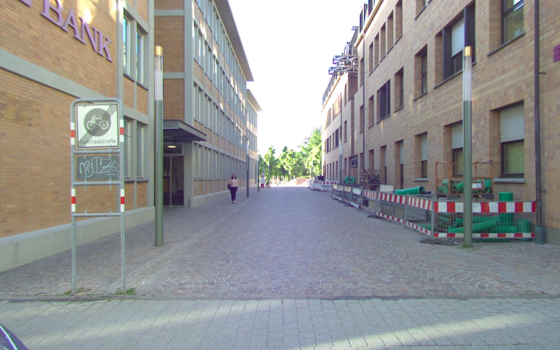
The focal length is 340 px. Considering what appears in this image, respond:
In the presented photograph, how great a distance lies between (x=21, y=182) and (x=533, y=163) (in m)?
11.3

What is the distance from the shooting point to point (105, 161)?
945cm

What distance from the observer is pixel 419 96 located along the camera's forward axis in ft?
51.1

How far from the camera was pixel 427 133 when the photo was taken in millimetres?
15525

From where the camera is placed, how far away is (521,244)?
7.87 meters

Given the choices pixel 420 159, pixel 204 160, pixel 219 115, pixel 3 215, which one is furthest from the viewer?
pixel 219 115

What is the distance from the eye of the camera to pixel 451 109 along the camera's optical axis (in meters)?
12.6

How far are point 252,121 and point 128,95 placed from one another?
44.2m

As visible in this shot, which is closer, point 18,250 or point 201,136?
point 18,250

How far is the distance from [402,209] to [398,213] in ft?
1.47

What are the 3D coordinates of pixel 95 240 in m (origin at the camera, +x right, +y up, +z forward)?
(-4.55, -1.56, 8.42)

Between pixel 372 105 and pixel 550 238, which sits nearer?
pixel 550 238

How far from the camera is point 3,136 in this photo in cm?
597

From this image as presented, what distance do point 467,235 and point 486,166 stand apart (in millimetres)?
3788

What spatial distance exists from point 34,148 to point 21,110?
2.53ft

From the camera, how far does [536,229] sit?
8.24 m

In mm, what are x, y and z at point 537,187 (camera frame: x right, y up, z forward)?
(6334, -304, 8338)

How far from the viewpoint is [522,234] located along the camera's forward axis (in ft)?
26.6

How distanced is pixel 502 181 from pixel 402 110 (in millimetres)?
8882

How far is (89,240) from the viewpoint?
8.21 metres

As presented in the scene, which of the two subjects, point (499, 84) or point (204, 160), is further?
point (204, 160)

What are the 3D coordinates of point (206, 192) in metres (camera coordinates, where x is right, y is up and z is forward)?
(-4.60, -1.04, 21.40)

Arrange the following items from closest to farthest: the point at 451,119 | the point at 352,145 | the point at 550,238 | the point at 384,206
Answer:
the point at 550,238
the point at 451,119
the point at 384,206
the point at 352,145
